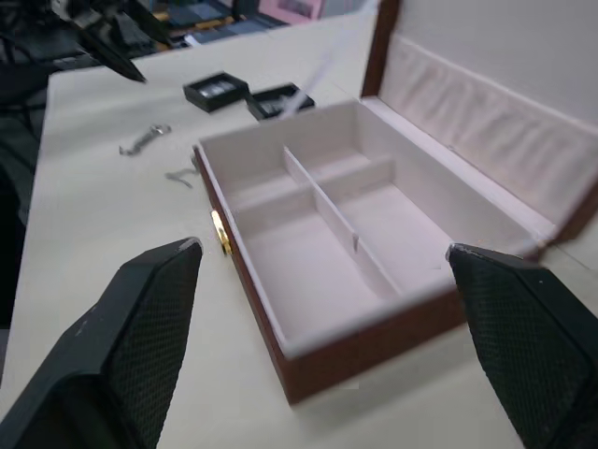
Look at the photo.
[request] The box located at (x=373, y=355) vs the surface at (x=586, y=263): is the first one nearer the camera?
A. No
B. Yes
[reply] B.
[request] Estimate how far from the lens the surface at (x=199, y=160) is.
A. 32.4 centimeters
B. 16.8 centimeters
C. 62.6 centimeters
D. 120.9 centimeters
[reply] A.
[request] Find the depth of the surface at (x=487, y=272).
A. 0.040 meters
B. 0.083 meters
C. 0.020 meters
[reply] B.
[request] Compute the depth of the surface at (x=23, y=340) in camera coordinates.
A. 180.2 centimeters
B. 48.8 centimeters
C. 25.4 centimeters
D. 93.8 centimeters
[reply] C.
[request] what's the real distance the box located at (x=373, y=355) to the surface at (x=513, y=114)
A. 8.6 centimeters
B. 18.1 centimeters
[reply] B.
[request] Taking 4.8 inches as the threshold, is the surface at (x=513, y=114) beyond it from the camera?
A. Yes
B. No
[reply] A.
